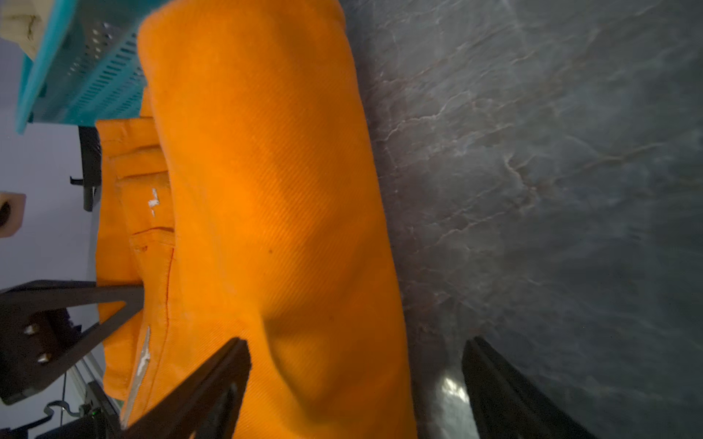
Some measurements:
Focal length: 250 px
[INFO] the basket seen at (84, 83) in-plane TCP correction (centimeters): left 20.2, then up 8.9
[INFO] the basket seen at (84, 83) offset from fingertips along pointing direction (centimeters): 14.3
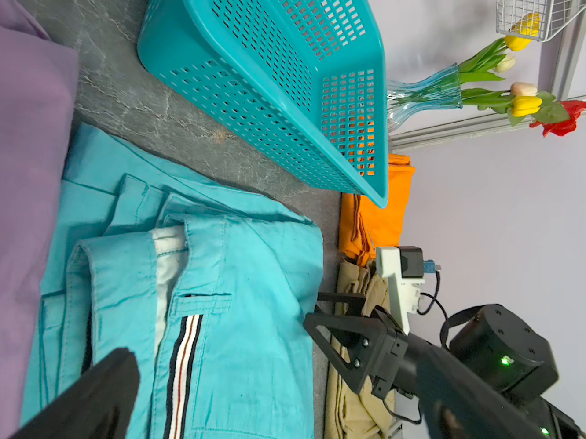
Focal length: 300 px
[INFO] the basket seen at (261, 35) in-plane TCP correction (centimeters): left 0.9, then up 8.9
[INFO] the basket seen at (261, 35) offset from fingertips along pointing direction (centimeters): 36.2
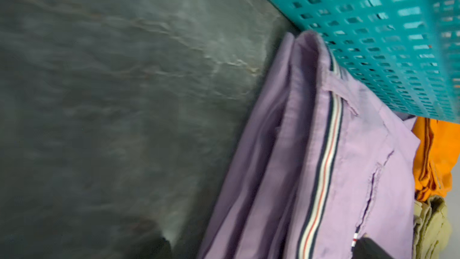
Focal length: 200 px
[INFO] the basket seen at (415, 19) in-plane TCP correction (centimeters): right 7.7, then up 9.0
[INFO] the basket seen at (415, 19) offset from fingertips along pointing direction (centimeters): 4.8
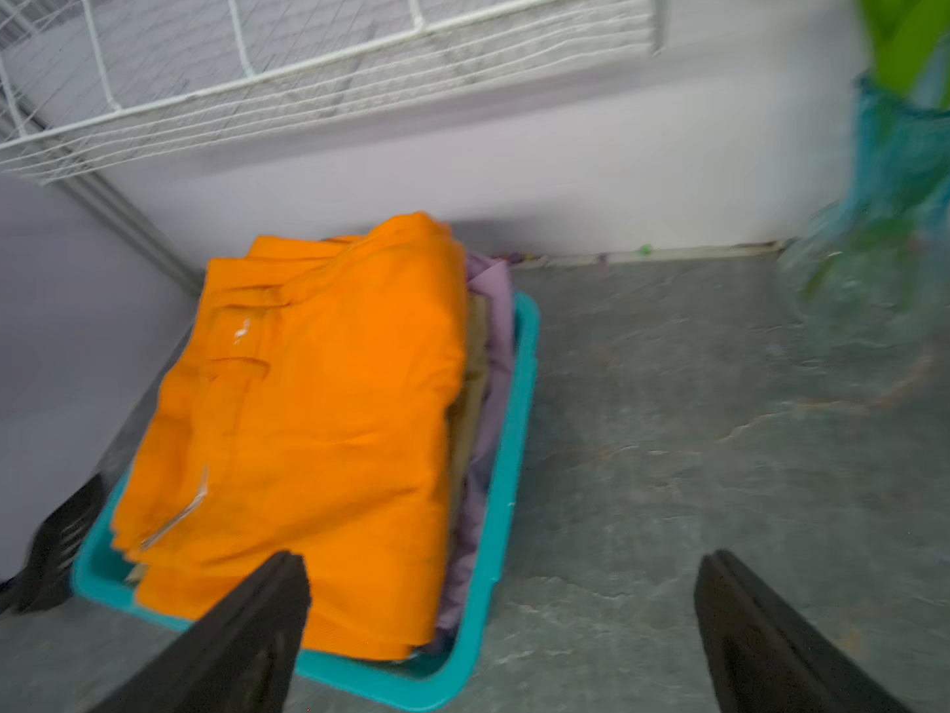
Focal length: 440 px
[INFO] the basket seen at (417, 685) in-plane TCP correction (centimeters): left 4.0, then down 17.1
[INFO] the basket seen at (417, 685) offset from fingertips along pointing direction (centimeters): 6.9
